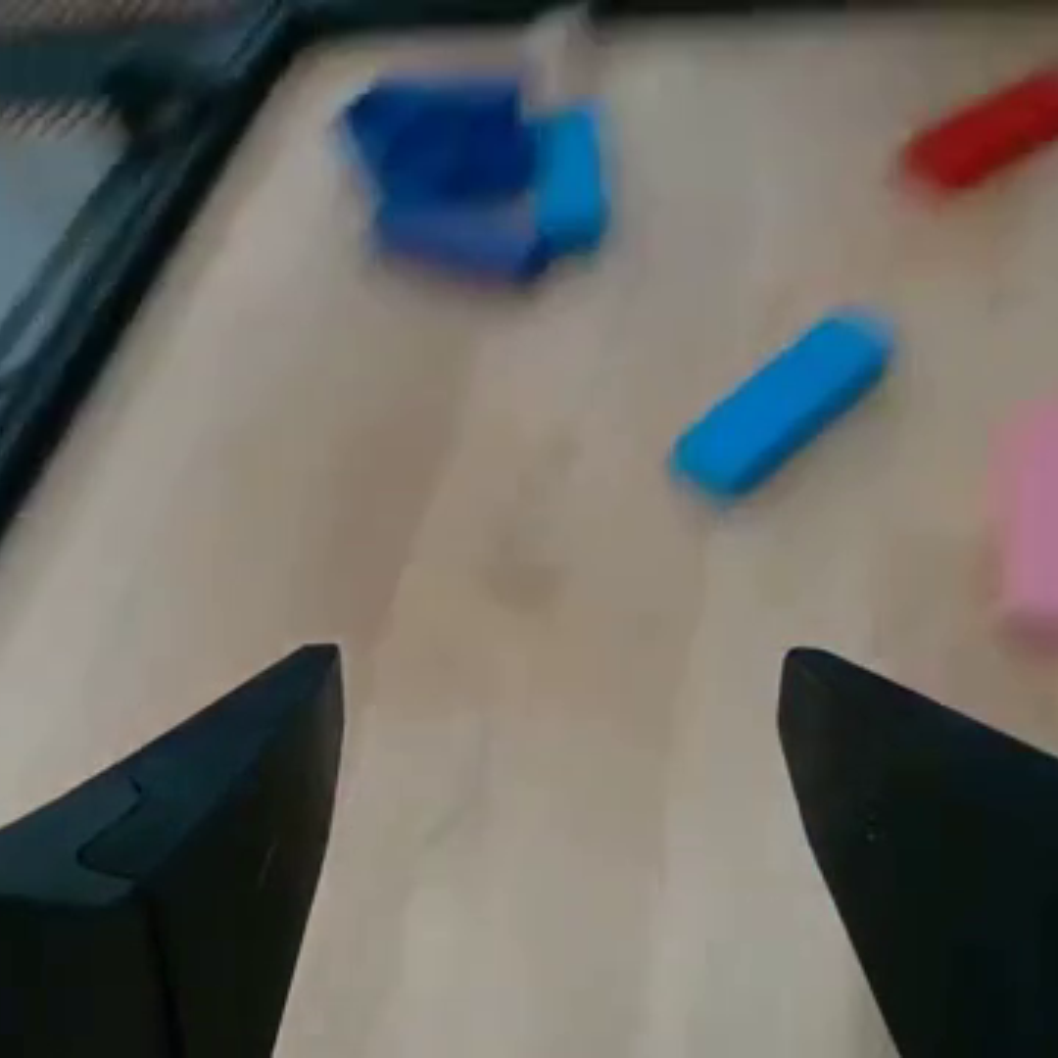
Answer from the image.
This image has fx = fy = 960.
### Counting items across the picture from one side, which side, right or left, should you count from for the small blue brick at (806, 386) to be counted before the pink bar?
left

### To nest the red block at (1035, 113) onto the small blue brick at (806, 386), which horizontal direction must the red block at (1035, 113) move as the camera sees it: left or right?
left

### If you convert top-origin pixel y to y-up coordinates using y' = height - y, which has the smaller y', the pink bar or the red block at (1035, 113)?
the pink bar

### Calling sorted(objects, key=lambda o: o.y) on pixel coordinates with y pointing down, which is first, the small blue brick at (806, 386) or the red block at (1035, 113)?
the red block

